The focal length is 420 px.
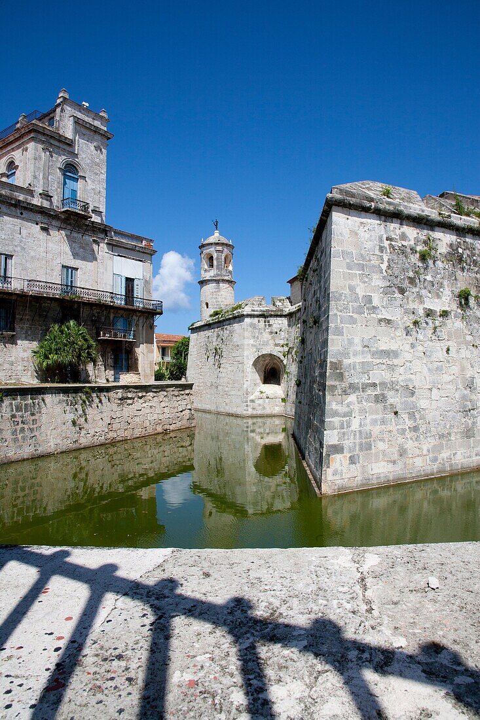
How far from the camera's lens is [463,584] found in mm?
3057

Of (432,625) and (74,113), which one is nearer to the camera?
(432,625)

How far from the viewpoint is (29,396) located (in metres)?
9.56

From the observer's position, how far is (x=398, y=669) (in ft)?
7.14

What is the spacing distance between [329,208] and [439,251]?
2.27 meters

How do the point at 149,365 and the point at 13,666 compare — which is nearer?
the point at 13,666

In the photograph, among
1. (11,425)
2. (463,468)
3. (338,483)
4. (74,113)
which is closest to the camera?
(338,483)

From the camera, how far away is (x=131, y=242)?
20828 millimetres

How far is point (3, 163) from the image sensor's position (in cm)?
1817

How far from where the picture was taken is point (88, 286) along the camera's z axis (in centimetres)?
1897

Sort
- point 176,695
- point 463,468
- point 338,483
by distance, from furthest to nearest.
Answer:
point 463,468, point 338,483, point 176,695

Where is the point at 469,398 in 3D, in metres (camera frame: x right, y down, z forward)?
(4.29, 0.73, 7.84)

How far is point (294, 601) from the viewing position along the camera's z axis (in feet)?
9.38

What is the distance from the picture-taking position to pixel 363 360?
686 cm

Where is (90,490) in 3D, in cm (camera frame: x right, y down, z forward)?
(-270, 235, 753)

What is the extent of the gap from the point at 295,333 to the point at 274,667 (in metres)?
14.5

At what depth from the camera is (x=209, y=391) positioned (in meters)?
20.3

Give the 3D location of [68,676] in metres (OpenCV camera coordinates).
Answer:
(-0.87, 1.61, 2.13)

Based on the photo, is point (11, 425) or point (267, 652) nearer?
point (267, 652)

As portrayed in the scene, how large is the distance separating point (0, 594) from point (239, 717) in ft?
6.46

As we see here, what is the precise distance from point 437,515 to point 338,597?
11.5ft

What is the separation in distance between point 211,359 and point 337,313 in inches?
548

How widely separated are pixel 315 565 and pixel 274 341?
1451cm
